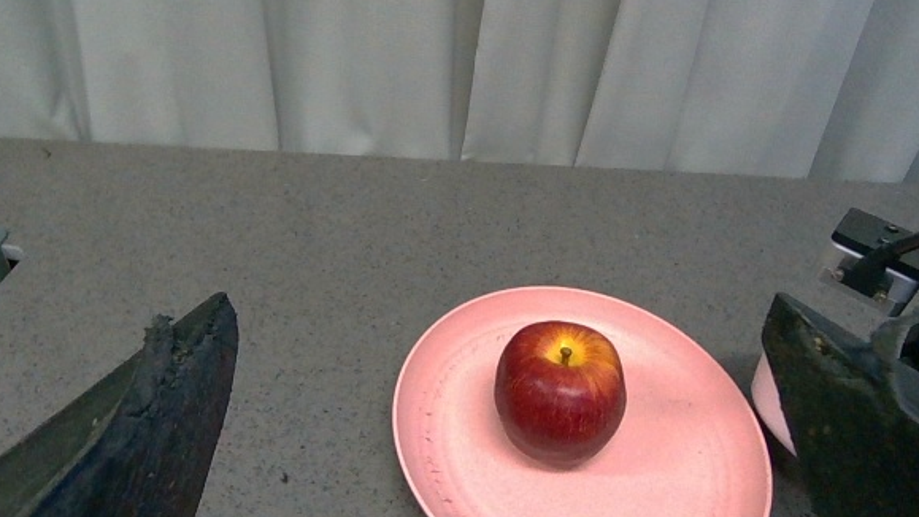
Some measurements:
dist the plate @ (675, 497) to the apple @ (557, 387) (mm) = 106
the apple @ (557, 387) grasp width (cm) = 7.5
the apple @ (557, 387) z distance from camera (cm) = 34.9
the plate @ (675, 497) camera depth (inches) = 14.7
